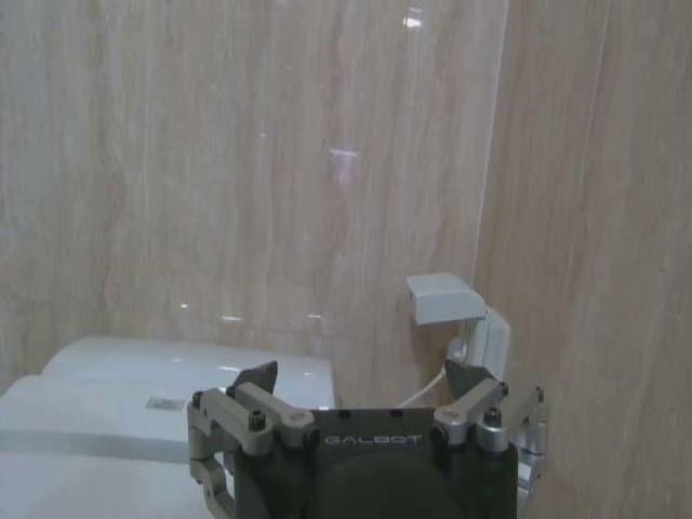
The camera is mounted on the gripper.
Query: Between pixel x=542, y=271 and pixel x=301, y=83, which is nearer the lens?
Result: Pixel x=542, y=271.
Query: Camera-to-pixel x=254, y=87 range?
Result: 627mm.
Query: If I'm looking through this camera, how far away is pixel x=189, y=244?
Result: 652mm.
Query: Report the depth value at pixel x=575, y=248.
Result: 437mm.
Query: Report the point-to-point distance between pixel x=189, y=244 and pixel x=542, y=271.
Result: 593mm.
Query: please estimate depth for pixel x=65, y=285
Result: 645mm.
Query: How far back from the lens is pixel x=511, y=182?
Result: 591mm.
